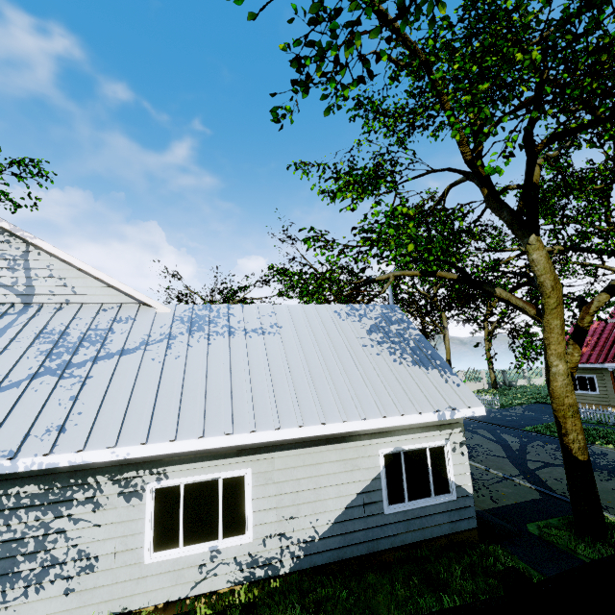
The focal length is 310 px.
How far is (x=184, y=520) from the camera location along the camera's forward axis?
19.9 feet

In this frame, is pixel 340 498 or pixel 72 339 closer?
pixel 340 498

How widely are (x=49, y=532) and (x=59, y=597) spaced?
1.07 meters

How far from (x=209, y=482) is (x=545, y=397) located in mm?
31765

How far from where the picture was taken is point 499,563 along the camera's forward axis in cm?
662

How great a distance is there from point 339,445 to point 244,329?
4.11m

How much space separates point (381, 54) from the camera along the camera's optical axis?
12.9 ft

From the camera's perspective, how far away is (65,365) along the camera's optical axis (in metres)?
6.89

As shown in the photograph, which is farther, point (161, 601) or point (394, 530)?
point (394, 530)

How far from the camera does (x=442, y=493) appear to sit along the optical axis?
25.0 ft

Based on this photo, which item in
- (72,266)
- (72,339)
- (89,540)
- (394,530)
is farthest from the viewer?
(72,266)

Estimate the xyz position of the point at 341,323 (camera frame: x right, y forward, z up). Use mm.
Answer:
(1113, 10031, -517)

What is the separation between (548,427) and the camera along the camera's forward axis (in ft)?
60.8

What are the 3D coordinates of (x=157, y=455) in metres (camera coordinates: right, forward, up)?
(-2.98, 6.10, -2.93)

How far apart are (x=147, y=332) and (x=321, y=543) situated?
6533mm

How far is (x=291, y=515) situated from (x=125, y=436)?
376 centimetres

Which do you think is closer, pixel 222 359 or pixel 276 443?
pixel 276 443

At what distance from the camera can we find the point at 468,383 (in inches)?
1430

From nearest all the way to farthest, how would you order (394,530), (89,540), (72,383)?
1. (89,540)
2. (72,383)
3. (394,530)

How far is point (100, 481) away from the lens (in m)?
5.79

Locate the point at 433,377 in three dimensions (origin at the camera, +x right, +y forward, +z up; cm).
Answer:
(347, 845, -191)

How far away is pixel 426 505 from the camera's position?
7398 millimetres

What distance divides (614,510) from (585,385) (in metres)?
18.8
